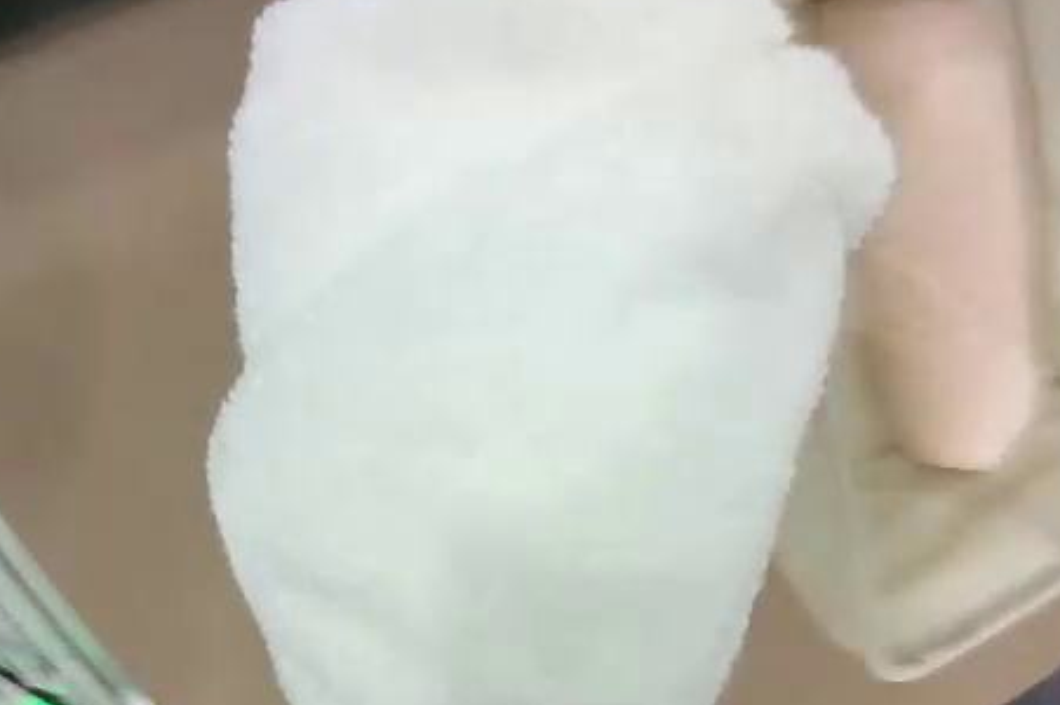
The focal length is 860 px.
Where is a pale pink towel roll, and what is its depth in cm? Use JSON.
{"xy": [936, 247], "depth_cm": 29.6}
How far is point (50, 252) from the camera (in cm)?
29.2
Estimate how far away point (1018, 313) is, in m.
0.317
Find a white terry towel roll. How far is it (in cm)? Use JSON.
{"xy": [537, 435], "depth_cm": 7.8}
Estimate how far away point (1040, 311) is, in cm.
38.3
